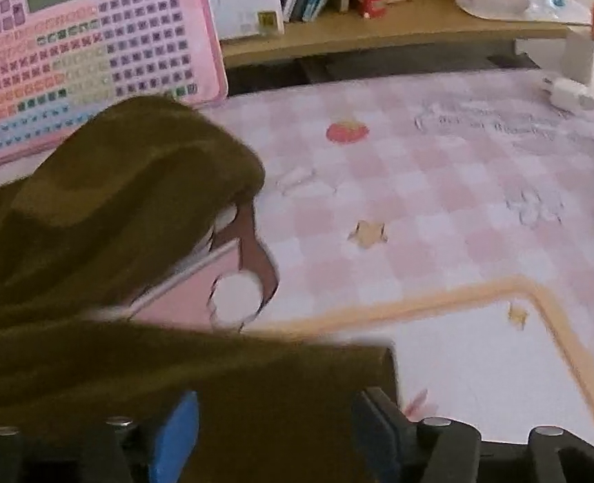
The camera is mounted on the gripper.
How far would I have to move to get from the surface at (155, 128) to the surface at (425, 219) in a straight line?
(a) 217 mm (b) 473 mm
(a) 217 mm
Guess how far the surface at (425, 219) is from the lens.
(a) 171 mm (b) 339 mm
(b) 339 mm
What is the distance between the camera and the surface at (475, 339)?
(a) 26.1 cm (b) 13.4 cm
(a) 26.1 cm
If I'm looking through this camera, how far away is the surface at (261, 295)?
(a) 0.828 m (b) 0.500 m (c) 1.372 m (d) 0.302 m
(d) 0.302 m
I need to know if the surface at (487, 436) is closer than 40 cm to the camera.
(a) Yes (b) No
(a) Yes
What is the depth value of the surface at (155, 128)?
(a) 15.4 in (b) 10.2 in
(a) 15.4 in
